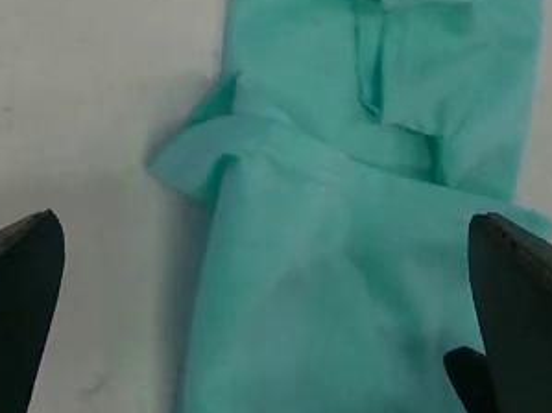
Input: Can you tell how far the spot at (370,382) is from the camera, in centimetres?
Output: 39.0
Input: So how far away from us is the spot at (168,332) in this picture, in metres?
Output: 0.337
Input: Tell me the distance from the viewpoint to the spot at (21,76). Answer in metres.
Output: 0.286
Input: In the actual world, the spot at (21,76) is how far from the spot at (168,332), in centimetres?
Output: 13.1
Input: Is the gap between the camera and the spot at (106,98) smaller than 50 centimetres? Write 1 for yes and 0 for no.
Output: 1
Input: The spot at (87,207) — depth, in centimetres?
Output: 30.9
